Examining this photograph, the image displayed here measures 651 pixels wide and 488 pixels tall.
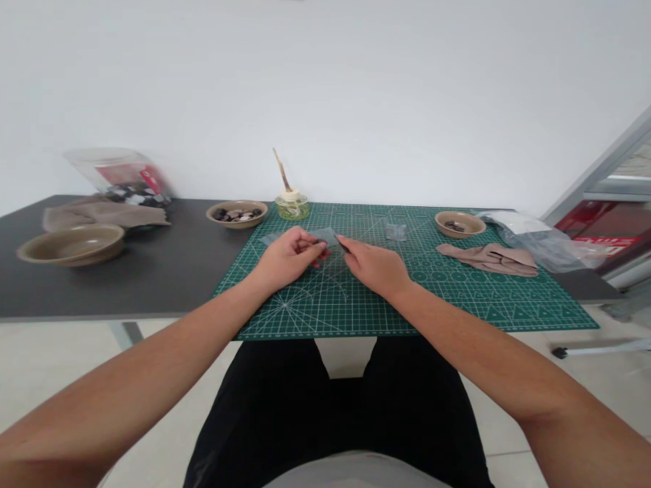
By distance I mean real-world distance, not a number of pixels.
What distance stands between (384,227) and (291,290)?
0.921ft

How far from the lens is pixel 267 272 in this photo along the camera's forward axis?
332 millimetres

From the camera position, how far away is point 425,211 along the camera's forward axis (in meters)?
0.57

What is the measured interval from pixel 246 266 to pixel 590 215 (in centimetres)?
198.7

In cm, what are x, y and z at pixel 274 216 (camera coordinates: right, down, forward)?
(-11.5, -8.6, 56.9)

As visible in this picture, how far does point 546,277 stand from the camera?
35.1cm

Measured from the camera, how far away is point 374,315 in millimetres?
326

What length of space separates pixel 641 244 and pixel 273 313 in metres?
1.73

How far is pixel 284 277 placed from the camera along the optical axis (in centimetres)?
33.7

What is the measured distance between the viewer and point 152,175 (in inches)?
23.47

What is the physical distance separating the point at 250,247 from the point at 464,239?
458 mm

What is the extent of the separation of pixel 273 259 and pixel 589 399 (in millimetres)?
409

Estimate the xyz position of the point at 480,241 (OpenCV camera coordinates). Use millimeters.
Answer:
(354, -8, 454)

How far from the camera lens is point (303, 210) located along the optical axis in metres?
0.57

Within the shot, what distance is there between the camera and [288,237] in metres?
0.35

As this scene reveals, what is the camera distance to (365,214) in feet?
1.86

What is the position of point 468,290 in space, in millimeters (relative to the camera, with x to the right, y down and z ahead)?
(243, 105, 342)

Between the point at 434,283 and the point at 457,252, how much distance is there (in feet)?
0.39
